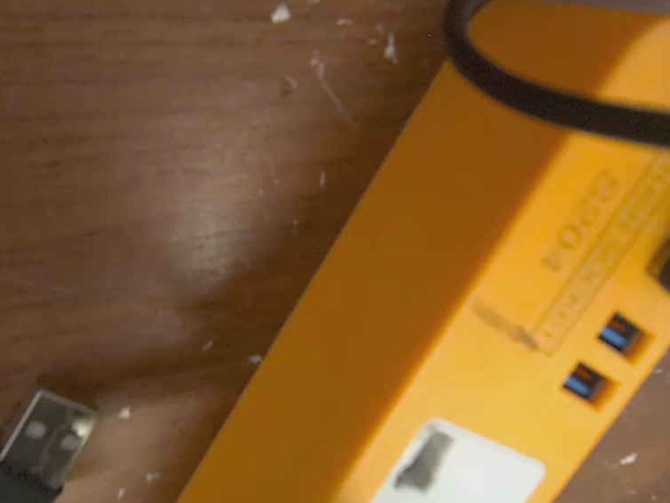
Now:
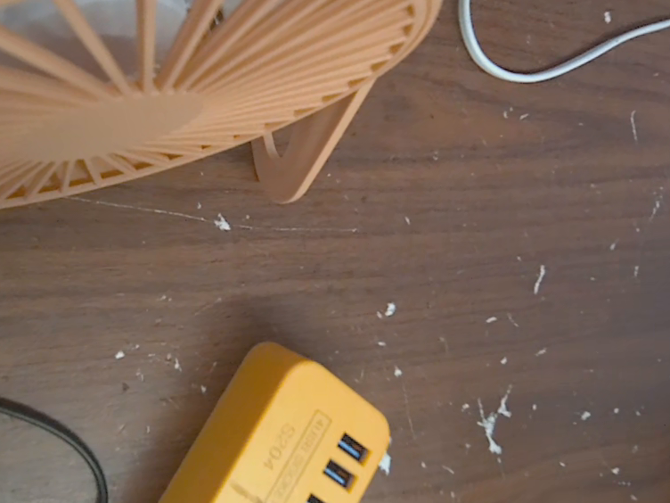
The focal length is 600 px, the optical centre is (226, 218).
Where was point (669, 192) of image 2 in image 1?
out of view
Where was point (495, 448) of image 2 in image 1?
out of view
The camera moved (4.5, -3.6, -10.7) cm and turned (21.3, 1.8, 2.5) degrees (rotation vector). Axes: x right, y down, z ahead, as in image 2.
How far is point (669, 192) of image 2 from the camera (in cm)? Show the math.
Same point in image 1: out of view, so can't triangulate
Depth by eye ≈ 31.0 cm
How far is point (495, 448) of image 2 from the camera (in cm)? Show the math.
Same point in image 1: out of view, so can't triangulate
Depth by eye ≈ 27.1 cm
